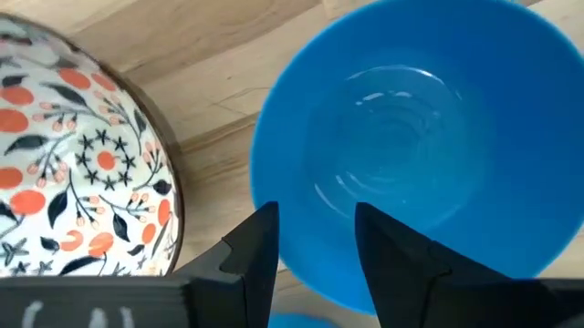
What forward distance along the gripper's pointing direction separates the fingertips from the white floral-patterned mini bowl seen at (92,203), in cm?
approximately 4.2 centimeters

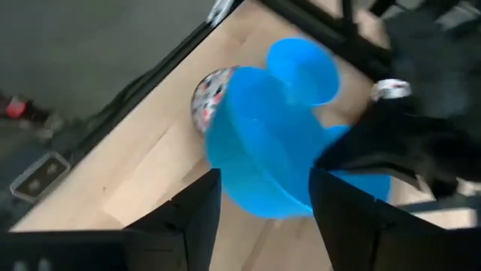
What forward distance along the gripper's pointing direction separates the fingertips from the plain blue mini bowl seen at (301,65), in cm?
approximately 33.7 centimeters

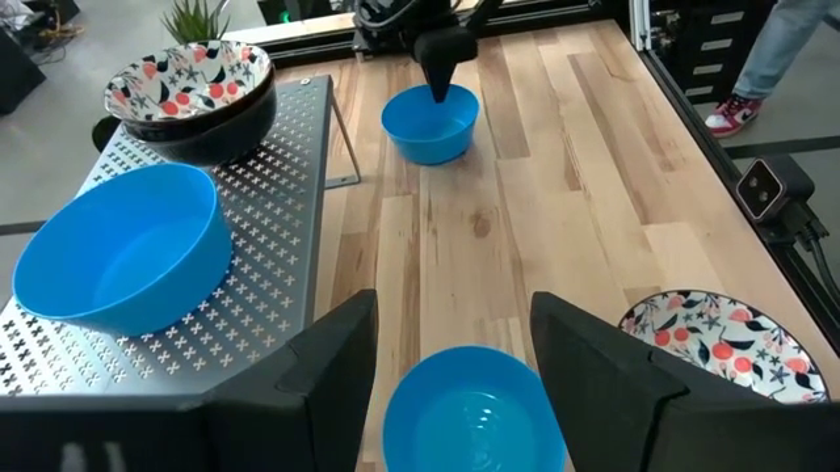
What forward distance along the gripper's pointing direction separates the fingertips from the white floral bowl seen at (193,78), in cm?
approximately 28.6 centimeters

